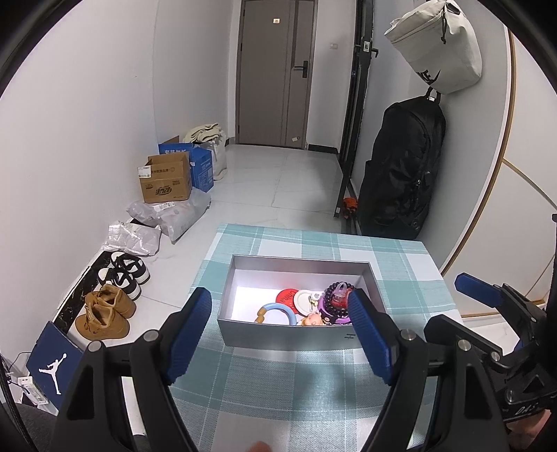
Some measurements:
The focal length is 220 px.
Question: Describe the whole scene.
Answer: A table with a teal and white checked cloth stands in a pale hallway, with an open pale box of small colourful items on it. Shoes, plastic bags and boxes sit along the left wall, and bags hang on the right. A closed grey door is at the far end, and black gripper parts show at the bottom of the view.

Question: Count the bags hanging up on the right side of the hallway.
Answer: Two bags

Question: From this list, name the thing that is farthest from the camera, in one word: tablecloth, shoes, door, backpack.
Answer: Door

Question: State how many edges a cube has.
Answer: Twelve edges

Question: Looking at this photo, what's the depth of the teal checked tablecloth near 279,390?
Answer: 17.9 cm or so.

Question: What's the z-distance of the black bag near 401,174 from the camera?
Answer: The camera is 46.5 cm from the black bag near 401,174.

